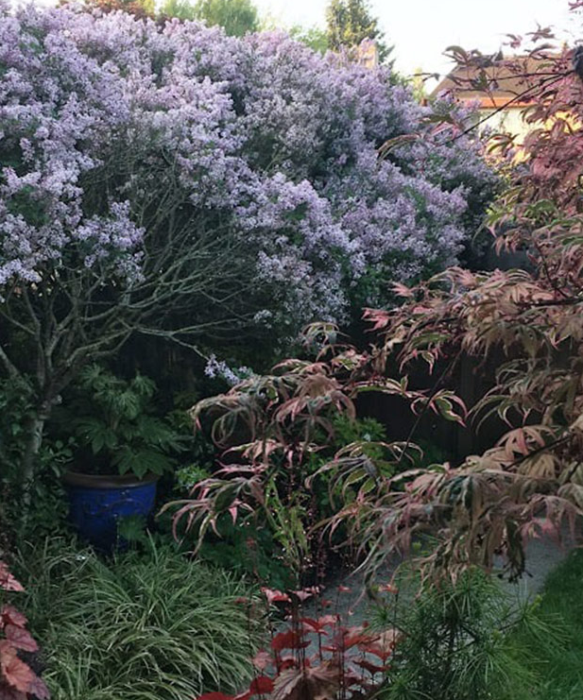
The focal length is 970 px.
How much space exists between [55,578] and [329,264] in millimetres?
2205

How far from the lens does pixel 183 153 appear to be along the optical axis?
4.68 meters

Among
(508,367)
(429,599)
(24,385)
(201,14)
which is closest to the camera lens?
(429,599)

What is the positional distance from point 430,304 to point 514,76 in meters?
0.92

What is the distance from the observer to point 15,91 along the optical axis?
168 inches

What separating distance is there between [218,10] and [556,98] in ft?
136

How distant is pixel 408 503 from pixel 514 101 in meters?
1.59

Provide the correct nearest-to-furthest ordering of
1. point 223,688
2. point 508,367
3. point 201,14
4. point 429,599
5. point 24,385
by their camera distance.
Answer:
1. point 429,599
2. point 508,367
3. point 223,688
4. point 24,385
5. point 201,14

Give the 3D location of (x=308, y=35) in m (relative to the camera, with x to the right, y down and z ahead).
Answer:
(0.66, -12.51, 39.52)

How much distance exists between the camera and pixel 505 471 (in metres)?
1.87

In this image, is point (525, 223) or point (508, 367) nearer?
point (508, 367)

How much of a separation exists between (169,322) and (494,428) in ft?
9.71

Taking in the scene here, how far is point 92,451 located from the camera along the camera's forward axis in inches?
197

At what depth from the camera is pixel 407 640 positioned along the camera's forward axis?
2.27 meters

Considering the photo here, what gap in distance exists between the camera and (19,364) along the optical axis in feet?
16.1

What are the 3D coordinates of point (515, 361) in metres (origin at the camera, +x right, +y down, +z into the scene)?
(0.60, 0.03, 2.65)

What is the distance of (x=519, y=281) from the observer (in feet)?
8.00

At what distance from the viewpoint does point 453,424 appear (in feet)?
23.1

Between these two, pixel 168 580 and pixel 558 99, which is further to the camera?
pixel 168 580

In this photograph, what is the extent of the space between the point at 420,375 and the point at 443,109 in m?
3.23

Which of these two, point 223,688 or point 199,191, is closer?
point 223,688

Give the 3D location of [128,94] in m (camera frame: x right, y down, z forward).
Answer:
(-0.79, -1.24, 4.76)

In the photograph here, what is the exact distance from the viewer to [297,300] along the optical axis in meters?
5.06
